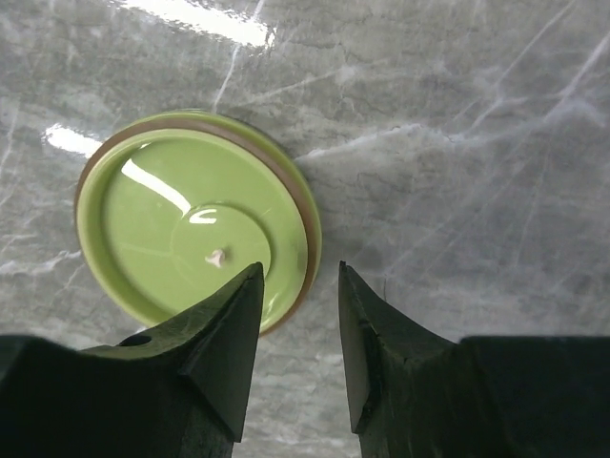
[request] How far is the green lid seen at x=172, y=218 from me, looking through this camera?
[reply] 16.7 centimetres
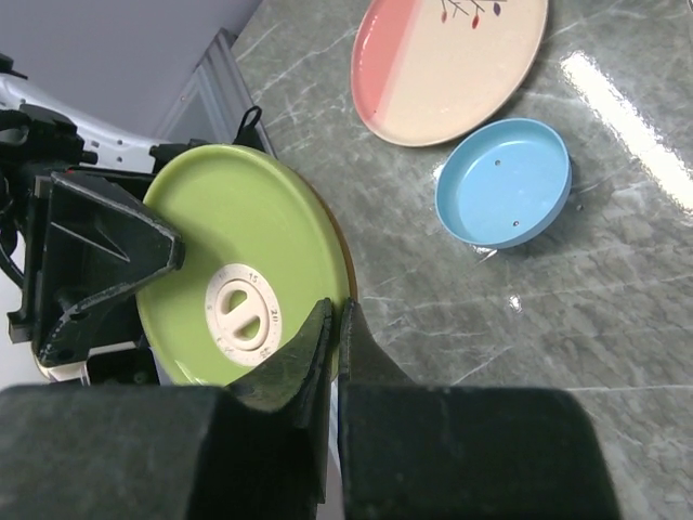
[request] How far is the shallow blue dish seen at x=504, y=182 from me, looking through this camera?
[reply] 36.6 centimetres
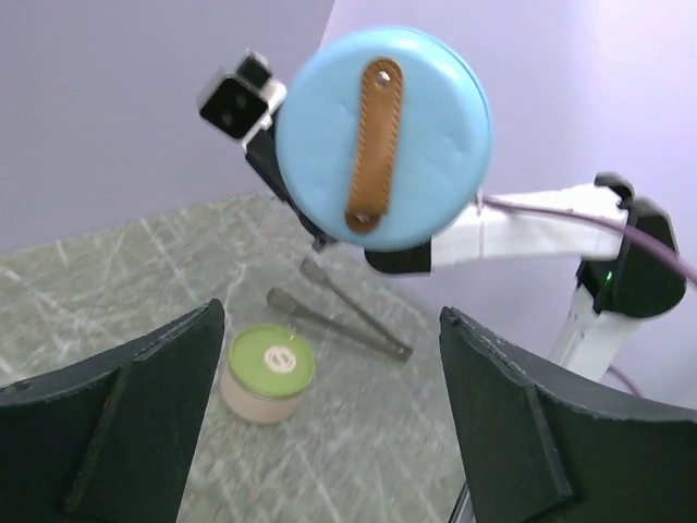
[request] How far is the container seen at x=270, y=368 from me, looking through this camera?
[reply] 54.6 centimetres
